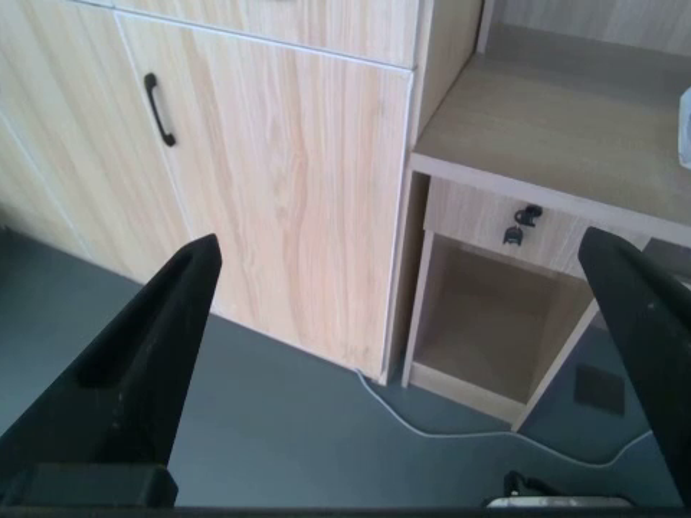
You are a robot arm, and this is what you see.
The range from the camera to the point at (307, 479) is 95.7cm.
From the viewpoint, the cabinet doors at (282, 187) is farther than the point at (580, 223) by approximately 15.9cm.
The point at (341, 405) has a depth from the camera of 105.4cm.
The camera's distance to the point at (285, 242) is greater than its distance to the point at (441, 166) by 23.2cm.
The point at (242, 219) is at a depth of 83.3cm.
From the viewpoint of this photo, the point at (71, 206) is 107.4cm away.
